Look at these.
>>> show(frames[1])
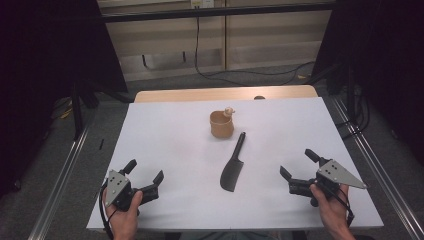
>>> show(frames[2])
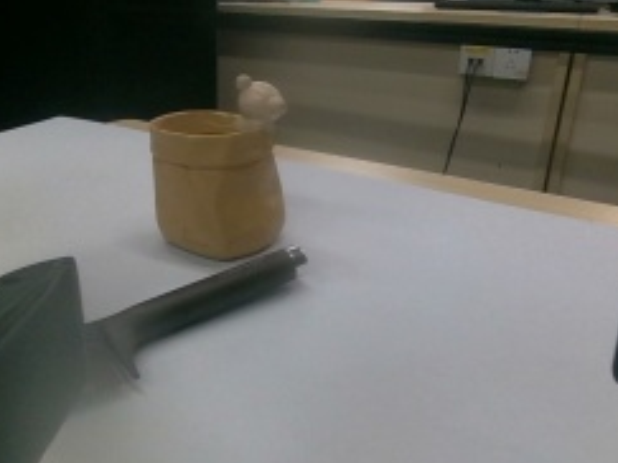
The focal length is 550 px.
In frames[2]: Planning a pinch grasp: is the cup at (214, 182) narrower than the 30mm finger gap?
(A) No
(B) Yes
(A) No
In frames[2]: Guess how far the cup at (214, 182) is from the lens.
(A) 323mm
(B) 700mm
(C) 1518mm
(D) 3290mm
(A) 323mm
